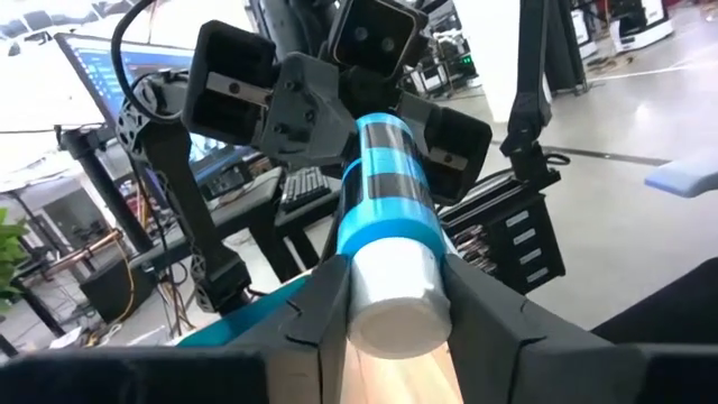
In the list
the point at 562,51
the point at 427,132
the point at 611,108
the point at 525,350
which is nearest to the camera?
the point at 525,350

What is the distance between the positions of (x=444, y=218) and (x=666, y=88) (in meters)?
3.667

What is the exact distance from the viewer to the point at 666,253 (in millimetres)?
1464

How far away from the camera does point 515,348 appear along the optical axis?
0.062 meters

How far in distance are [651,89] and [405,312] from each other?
425.5 cm

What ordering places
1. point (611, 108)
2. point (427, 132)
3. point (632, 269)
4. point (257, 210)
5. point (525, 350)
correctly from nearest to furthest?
point (525, 350) < point (427, 132) < point (257, 210) < point (632, 269) < point (611, 108)

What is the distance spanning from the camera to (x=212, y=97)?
197 mm

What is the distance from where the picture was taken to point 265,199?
1060 mm

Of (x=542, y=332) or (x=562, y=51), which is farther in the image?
(x=562, y=51)

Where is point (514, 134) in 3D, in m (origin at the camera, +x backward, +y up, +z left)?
(-0.623, 0.122, -0.262)

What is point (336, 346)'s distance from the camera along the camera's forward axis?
7.6 centimetres

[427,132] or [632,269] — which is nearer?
[427,132]

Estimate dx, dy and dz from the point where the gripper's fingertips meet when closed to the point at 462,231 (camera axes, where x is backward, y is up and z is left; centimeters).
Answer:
(-51.7, -2.7, -16.3)

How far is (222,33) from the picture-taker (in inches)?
7.39

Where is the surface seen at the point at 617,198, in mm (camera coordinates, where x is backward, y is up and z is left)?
(-1972, 40, -1399)

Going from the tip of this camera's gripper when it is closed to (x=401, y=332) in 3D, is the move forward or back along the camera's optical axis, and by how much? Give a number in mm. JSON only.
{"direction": "back", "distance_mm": 20}

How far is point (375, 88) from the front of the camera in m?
0.223

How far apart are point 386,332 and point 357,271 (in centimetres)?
1.7

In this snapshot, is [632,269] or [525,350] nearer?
[525,350]

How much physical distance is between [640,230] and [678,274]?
14.00 inches

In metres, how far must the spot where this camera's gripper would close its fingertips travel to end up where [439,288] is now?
0.022

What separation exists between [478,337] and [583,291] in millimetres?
1686

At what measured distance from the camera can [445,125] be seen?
0.743 ft

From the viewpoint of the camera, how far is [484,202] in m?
0.643

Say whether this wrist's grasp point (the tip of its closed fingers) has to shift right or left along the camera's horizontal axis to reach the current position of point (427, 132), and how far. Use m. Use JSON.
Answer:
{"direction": "right", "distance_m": 0.031}

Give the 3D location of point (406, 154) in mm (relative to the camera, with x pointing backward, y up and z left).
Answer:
(-136, 19, -17)

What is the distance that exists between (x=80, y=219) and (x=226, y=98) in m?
4.642
